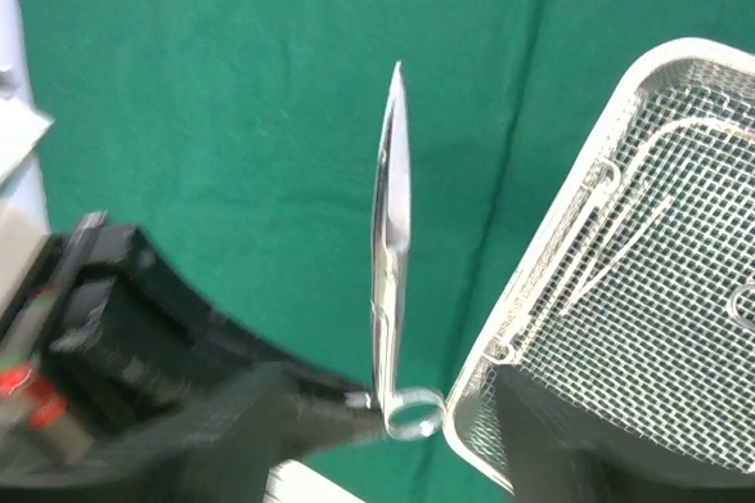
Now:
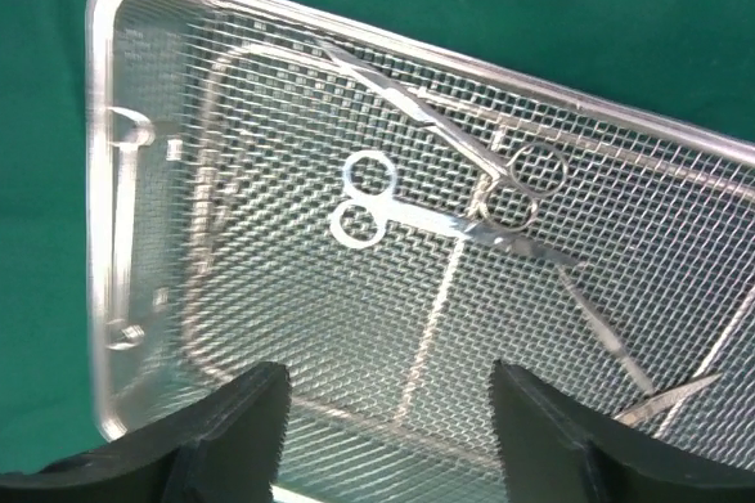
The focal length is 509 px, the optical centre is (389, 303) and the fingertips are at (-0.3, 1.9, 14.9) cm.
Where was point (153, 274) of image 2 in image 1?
[530, 303]
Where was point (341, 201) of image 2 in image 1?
[746, 280]
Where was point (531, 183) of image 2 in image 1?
out of view
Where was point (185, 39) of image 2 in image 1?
[646, 105]
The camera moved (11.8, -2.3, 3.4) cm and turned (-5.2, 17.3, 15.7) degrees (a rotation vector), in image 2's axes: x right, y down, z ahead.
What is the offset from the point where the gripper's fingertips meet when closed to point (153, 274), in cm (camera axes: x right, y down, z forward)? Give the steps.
Match in image 1: (530, 303)
Lens distortion: small
Without the rotation = (530, 303) rotated by (5.2, -17.3, -15.7) degrees = (364, 241)
Disparity in x = 364 − 153 = 211 px
Pixels from centre = 364 − 389 = -25 px
Depth = (focal length × move right − pixels from centre × move ahead) ÷ disparity = (509 × 11.8 − (-25) × 3.4) ÷ 211 = (6006.2 − (-85)) ÷ 211 = 6091.2 ÷ 211 = 28.9 cm
Right of the camera = (x − centre x) × depth ÷ focal length = (153 − 389) × 28.9 ÷ 509 = -13.4 cm
Down from the camera = (y − centre y) × depth ÷ focal length = (274 − 303) × 28.9 ÷ 509 = -1.6 cm
From the fingertips = (right, down, depth) − fingertips = (-13.4, -1.6, 28.9) − (-0.3, 1.9, 14.9) = (-13.1, -3.5, 14.0) cm
Is that point where the fingertips would close? no
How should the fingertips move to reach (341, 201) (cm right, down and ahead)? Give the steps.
Match in image 1: (746, 280)
Lens distortion: small
Without the rotation = (746, 280) rotated by (5.2, -17.3, -15.7) degrees = (535, 175)
Disparity in x = 535 − 341 = 194 px
Pixels from centre = 535 − 389 = 146 px
Depth = (focal length × move right − pixels from centre × move ahead) ÷ disparity = (509 × 11.8 − 146 × 3.4) ÷ 194 = (6006.2 − 496.4) ÷ 194 = 5509.8 ÷ 194 = 28.4 cm
Right of the camera = (x − centre x) × depth ÷ focal length = (341 − 389) × 28.4 ÷ 509 = -2.7 cm
Down from the camera = (y − centre y) × depth ÷ focal length = (201 − 303) × 28.4 ÷ 509 = -5.7 cm
From the fingertips = (right, down, depth) − fingertips = (-2.7, -5.7, 28.4) − (-0.3, 1.9, 14.9) = (-2.4, -7.6, 13.5) cm
Is that point where the fingertips would close? no
